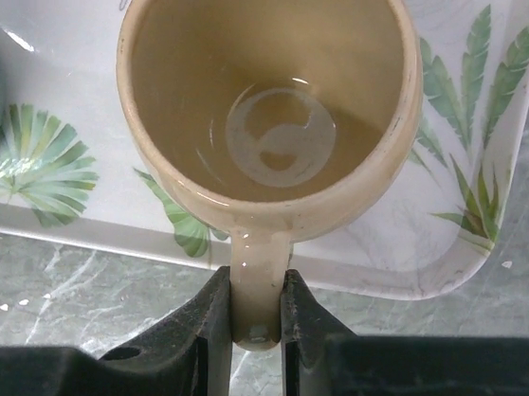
left or right of the jaws: the leaf-print tray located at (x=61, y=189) -> left
What's the remaining forward stroke to the leaf-print tray? [mm] -> about 67 millimeters
Forward distance along the gripper's pointing direction, fingertips to the tan cup? [mm] -> about 80 millimeters
how much left or right till im lined up with the tan cup
[mm] -> right 3 millimeters
